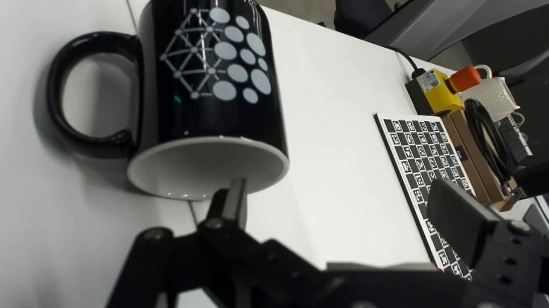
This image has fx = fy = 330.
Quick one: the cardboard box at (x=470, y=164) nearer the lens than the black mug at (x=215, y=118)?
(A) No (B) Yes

(A)

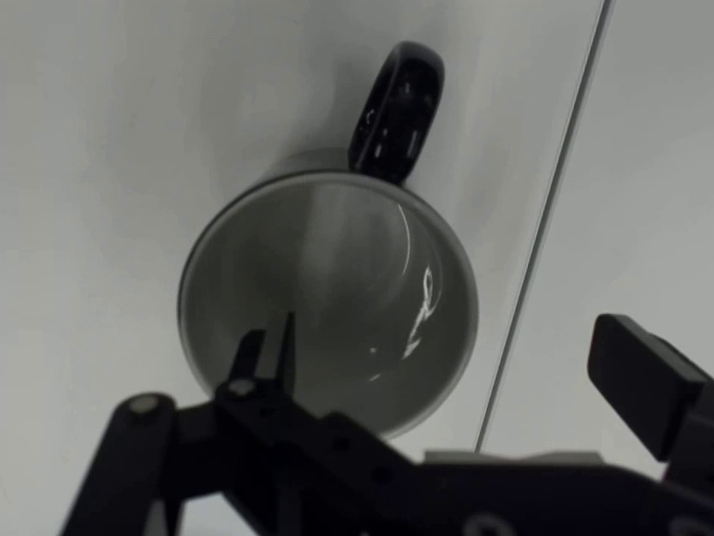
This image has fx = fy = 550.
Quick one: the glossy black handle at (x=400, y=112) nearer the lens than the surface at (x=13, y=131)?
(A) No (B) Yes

(B)

